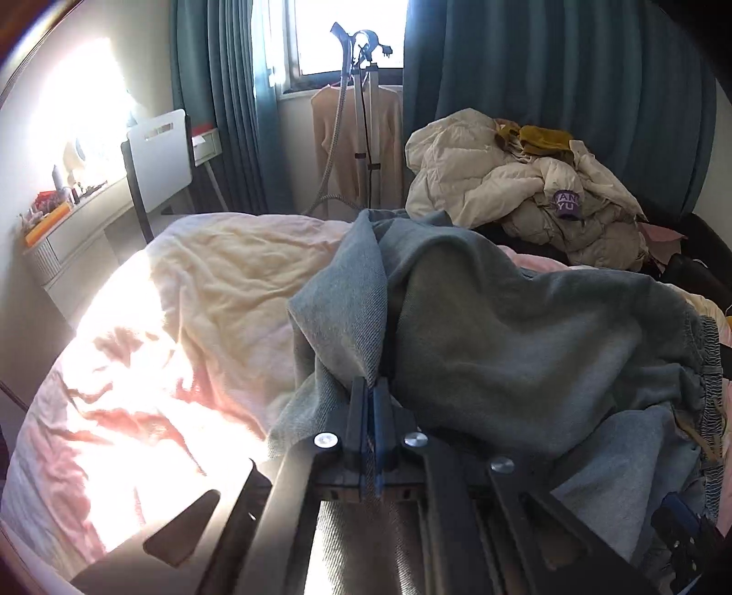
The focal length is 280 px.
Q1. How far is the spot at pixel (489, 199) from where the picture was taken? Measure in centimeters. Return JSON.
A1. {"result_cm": 68.6}

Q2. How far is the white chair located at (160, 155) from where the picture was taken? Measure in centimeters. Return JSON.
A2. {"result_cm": 69.5}

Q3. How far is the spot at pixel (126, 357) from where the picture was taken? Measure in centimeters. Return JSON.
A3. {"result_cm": 25.0}

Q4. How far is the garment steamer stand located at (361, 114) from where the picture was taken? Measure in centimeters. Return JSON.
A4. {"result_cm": 87.3}

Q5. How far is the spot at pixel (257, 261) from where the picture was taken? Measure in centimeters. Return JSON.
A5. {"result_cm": 34.8}

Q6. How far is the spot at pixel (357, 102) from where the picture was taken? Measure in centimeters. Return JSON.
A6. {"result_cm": 84.6}

